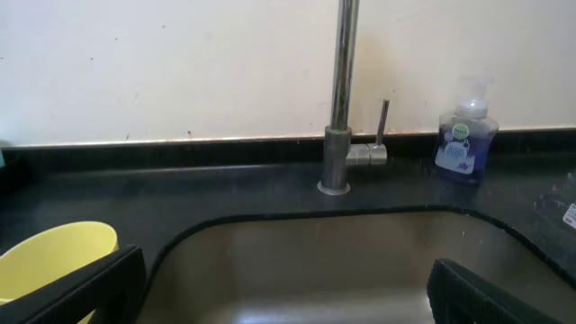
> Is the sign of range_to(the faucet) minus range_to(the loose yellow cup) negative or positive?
Positive.
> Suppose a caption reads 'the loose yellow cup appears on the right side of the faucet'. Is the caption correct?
No.
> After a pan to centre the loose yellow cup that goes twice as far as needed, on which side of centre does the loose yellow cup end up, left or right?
Right.
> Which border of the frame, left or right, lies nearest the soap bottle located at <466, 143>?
Right.
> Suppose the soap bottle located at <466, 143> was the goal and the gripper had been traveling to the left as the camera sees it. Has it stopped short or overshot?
Overshot.
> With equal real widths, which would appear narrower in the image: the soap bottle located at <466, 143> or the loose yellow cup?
The soap bottle.
